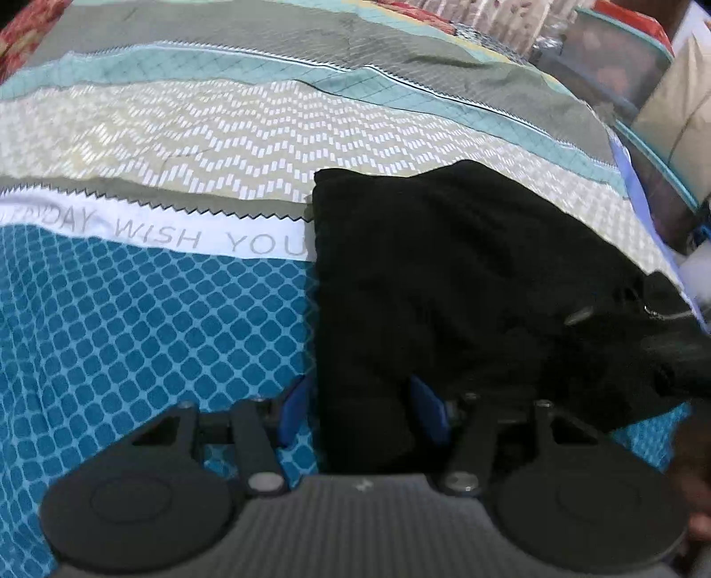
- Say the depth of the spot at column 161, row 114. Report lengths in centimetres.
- Around 25.9 cm
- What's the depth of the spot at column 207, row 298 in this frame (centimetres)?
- Around 16.9 cm
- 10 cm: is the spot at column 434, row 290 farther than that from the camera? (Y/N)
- Y
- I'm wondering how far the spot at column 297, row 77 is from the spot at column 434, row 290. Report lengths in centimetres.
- Around 40.6 cm
